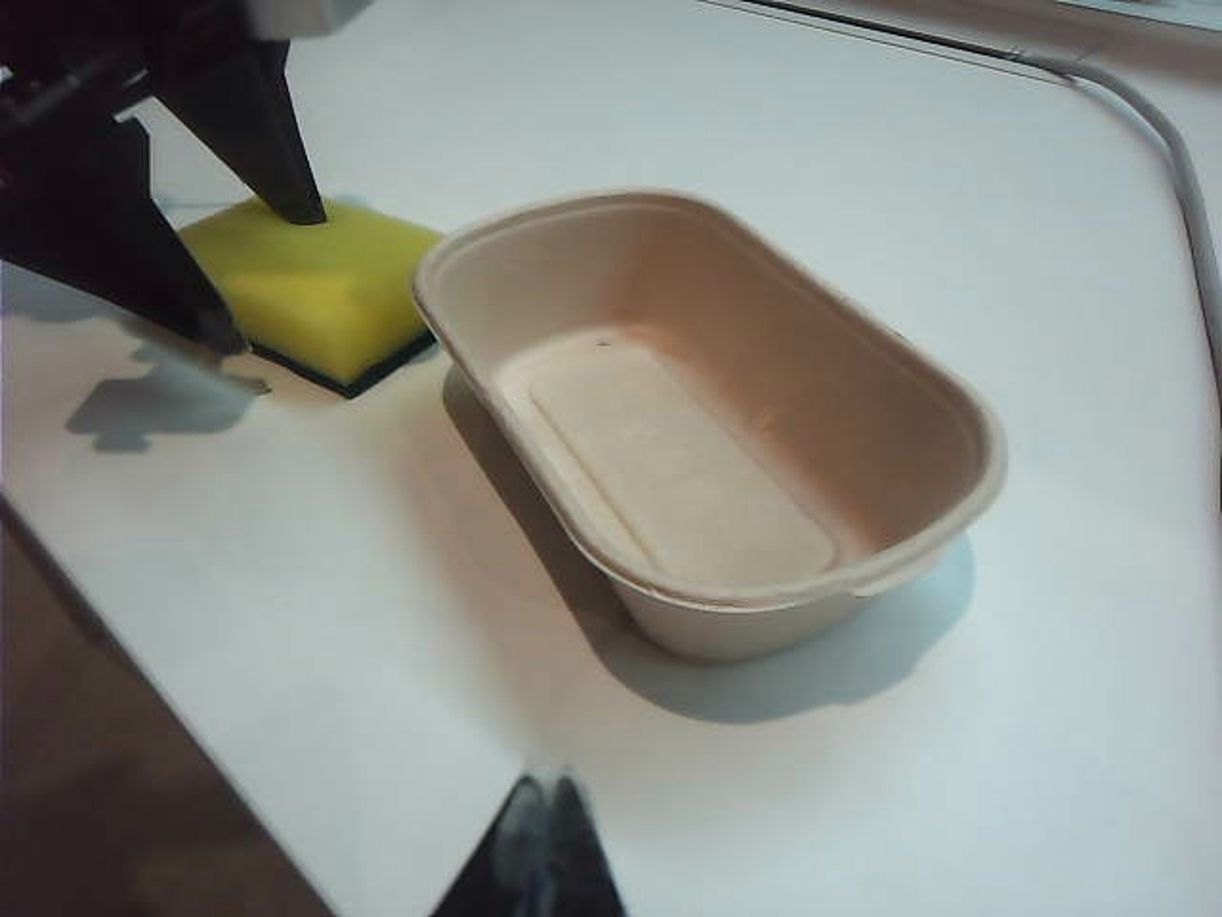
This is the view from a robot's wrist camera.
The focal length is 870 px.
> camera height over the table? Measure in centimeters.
Roughly 19.2cm
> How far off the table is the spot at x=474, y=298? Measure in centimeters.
Roughly 3.2cm
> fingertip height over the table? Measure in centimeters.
Roughly 10.0cm
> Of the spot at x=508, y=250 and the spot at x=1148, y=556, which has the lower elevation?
The spot at x=1148, y=556
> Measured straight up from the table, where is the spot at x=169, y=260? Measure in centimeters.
Roughly 5.6cm
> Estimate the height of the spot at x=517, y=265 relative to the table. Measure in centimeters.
Roughly 3.4cm
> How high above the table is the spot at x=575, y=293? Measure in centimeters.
Roughly 1.7cm
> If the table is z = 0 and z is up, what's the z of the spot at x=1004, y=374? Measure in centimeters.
Roughly 0.0cm
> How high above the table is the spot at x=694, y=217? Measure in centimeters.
Roughly 4.3cm
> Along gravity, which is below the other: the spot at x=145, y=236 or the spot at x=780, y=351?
The spot at x=780, y=351
